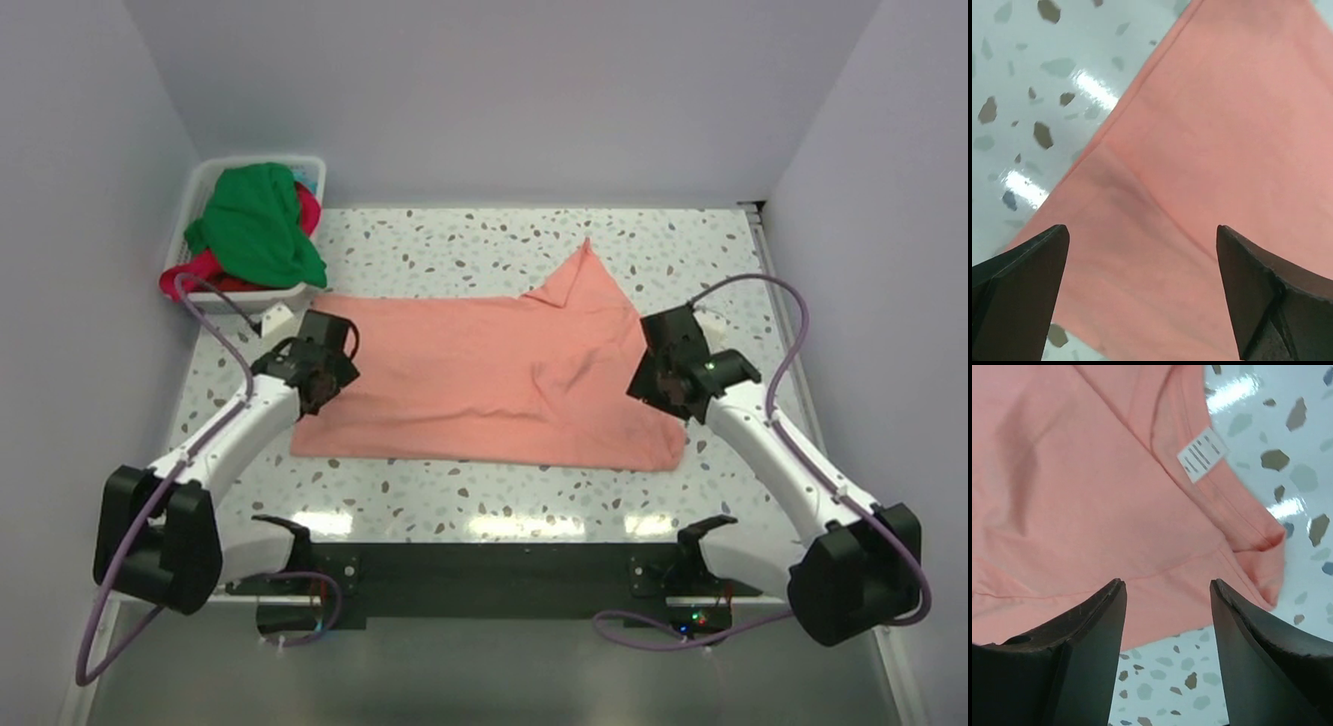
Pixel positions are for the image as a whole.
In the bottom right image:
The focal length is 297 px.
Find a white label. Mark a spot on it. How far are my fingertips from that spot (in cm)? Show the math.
Where the fingertips would meet: pixel (1167, 585), depth ≈ 14.9 cm
White label: pixel (1203, 454), depth ≈ 22.7 cm
Ahead = object depth - fingertip depth = 22.7 - 14.9 = 7.8 cm
Right of the fingertips ≈ 2.7 cm
Down from the fingertips ≈ -9.2 cm
Distance = sqrt(ahead^2 + right^2 + down^2) = sqrt(7.8^2 + 2.7^2 + (-9.2)^2) = 12.4 cm
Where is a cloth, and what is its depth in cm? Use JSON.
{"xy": [1059, 500], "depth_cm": 24.8}
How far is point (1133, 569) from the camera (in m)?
0.26
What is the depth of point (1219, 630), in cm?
12.5
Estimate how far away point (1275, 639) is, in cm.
7.3
